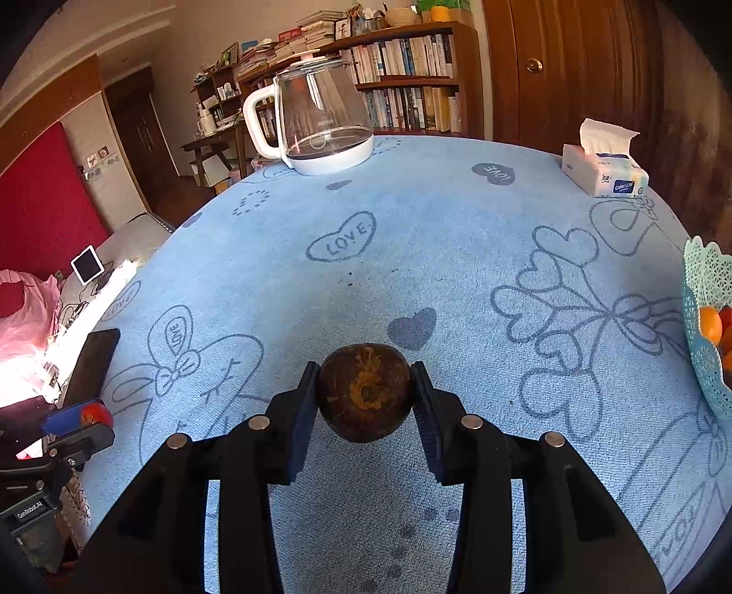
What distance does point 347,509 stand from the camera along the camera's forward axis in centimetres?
11.4

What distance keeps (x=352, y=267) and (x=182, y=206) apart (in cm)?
340.2

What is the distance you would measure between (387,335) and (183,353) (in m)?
0.172

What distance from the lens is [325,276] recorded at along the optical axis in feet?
0.785

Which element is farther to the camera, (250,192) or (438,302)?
(250,192)

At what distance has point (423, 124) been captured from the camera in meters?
1.104

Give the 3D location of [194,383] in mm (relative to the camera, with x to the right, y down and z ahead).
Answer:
(-130, 64, 182)

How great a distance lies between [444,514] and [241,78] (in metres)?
2.327

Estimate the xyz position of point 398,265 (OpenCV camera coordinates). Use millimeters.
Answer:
(29, -28, 233)

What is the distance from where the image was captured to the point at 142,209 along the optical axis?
8.681 ft

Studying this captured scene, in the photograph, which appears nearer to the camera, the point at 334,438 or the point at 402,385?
the point at 402,385

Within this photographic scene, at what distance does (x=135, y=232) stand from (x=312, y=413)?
7.349ft

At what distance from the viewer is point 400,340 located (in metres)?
0.184

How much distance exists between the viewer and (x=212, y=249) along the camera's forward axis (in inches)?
11.91

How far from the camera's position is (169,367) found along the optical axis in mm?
193

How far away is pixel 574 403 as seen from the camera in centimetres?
12.5

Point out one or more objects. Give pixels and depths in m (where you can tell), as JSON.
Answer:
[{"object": "light blue lace basket", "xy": [697, 347]}, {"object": "round dark brown fruit", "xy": [365, 392], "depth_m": 0.101}, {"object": "tomato", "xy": [96, 414]}, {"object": "tissue box", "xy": [604, 172]}]

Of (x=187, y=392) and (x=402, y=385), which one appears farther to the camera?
(x=187, y=392)
